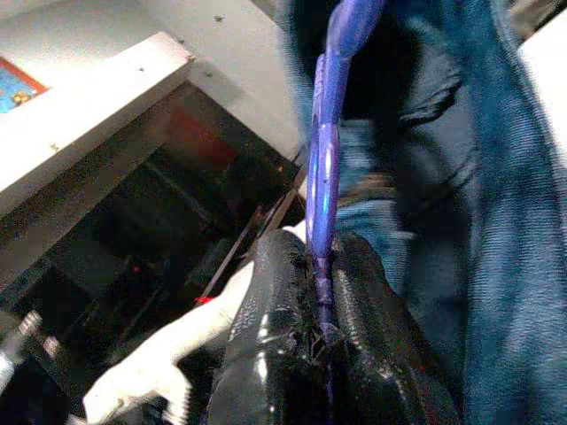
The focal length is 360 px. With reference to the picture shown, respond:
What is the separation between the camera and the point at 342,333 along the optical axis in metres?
0.065

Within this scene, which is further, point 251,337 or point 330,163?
point 330,163

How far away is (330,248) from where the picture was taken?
0.269ft

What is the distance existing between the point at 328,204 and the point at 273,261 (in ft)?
0.063

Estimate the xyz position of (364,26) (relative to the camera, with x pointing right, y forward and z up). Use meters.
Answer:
(0.017, 0.077, 0.040)

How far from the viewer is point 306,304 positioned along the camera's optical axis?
2.58 inches

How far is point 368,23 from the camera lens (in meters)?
0.076

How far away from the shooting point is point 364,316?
2.57 inches

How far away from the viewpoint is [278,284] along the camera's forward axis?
0.068 m

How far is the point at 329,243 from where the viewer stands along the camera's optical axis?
81 mm

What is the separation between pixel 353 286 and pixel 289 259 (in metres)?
0.014

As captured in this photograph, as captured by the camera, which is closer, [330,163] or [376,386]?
[376,386]

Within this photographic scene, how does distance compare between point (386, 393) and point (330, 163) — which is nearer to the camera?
point (386, 393)

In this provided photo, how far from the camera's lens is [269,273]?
72 mm

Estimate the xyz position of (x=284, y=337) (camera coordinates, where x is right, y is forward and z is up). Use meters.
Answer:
(0.000, 0.059, -0.021)

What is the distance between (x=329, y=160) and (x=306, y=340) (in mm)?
42
